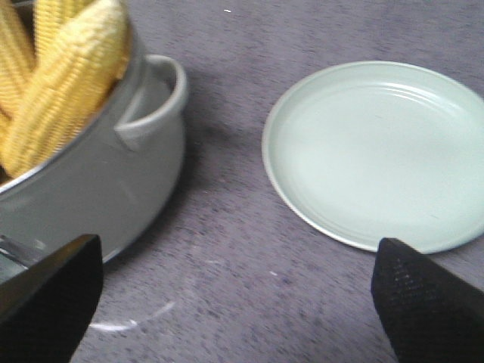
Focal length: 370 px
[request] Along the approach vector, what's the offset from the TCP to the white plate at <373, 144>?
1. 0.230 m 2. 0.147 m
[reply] 1
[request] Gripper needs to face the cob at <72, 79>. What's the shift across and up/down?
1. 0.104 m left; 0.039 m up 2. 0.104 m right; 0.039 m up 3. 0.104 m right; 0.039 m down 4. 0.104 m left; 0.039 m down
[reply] 1
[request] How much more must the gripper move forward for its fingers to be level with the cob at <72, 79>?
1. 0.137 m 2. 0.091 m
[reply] 1
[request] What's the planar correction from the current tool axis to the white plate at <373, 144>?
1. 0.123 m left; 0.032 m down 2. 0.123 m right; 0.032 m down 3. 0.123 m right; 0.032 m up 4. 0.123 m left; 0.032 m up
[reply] 2
